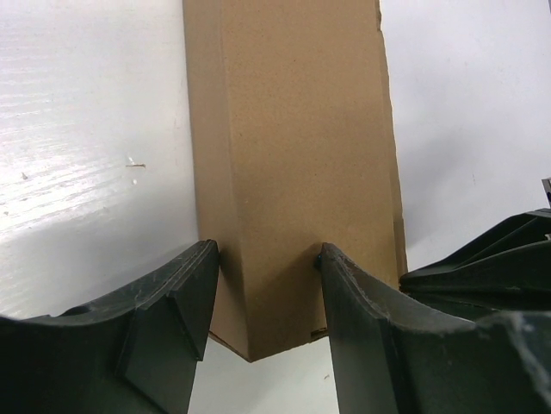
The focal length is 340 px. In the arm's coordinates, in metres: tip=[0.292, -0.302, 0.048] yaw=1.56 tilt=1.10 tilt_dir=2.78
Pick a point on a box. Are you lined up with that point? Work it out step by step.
Box: at (293, 155)
Spot straight below the gripper: (268, 247)
Offset right in the image: about 0.008 m
Offset up in the image: about 0.040 m
Image right, in the arm's axes = (cos(yaw), sin(yaw)) = (cos(1.56), sin(1.56)) = (0.011, 1.000)
Image up, in the arm's axes = (-sin(yaw), cos(yaw)) = (-1.000, 0.011)
Move = offset right * image right + offset up * image up = 0.008 * (0.011, 1.000) + 0.040 * (-1.000, 0.011) = (-0.040, 0.008) m
Target = tip + move = (0.292, -0.302) + (-0.040, 0.008) = (0.252, -0.294) m
Length of the move = sqrt((-0.040)^2 + 0.008^2) = 0.041 m
Lined up (within 0.02 m)? 0.041 >= 0.02, so no
